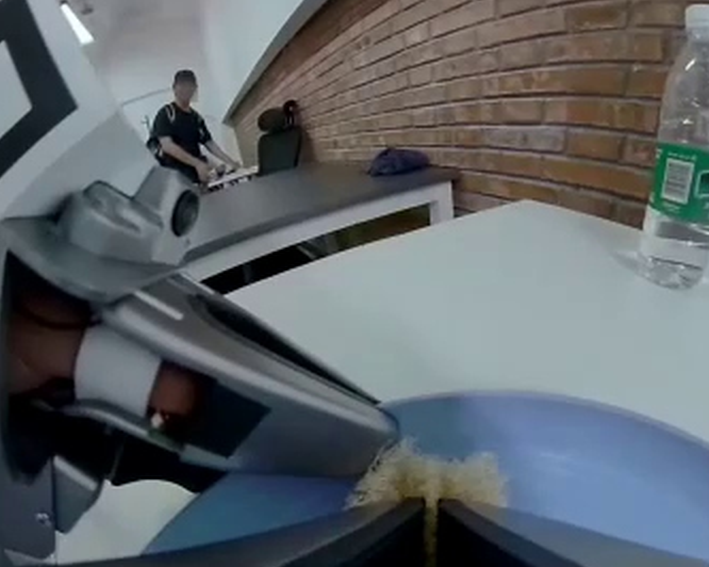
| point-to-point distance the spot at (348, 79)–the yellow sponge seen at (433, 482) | 145.9cm |
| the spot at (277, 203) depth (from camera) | 88.4cm |
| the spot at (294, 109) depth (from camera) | 193.5cm |
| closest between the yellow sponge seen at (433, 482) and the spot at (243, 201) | the yellow sponge seen at (433, 482) |
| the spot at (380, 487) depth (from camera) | 10.8cm |
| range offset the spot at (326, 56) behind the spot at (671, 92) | 120.1cm |
